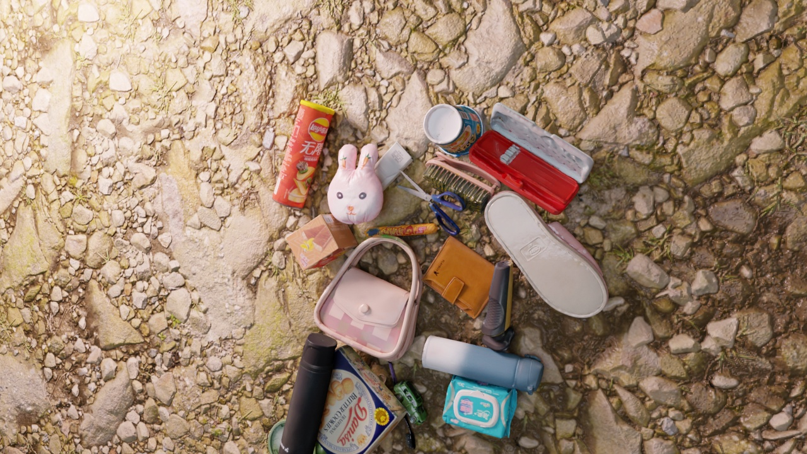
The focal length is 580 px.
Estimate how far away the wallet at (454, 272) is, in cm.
110.1
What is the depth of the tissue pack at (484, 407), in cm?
108.7
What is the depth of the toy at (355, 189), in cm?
113.2
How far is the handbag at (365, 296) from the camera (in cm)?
114.3
